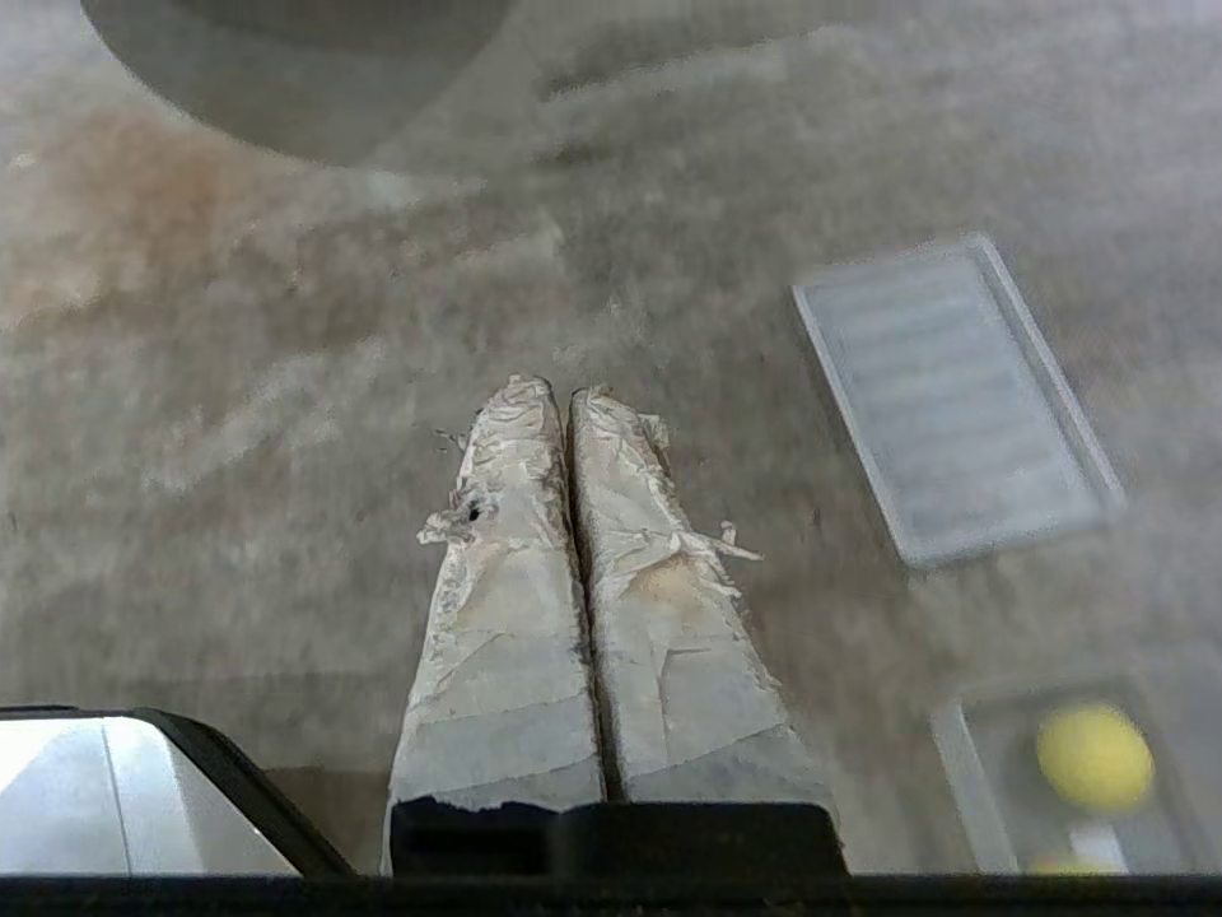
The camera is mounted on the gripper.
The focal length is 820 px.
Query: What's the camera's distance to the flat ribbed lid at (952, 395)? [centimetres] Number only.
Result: 68.9
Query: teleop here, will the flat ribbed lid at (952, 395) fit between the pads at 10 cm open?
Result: No
